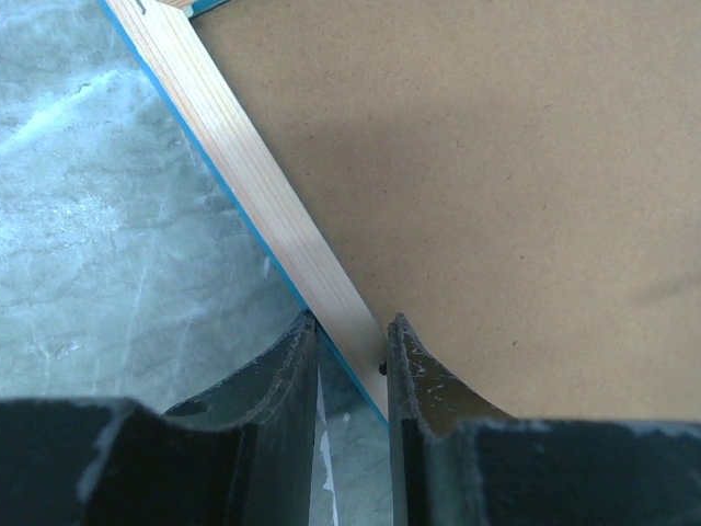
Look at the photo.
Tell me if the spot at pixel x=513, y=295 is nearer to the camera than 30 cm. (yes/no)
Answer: yes
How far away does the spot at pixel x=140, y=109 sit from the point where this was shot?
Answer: 13.7 cm.
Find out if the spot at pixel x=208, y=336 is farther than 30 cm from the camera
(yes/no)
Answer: no
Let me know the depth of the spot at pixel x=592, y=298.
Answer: Roughly 18.7 cm.
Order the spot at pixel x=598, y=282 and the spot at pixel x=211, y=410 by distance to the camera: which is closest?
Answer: Looks like the spot at pixel x=211, y=410.
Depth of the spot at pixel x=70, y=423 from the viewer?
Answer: The camera is 3.5 cm from the spot at pixel x=70, y=423.
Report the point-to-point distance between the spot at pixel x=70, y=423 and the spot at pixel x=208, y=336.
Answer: About 11.8 cm.
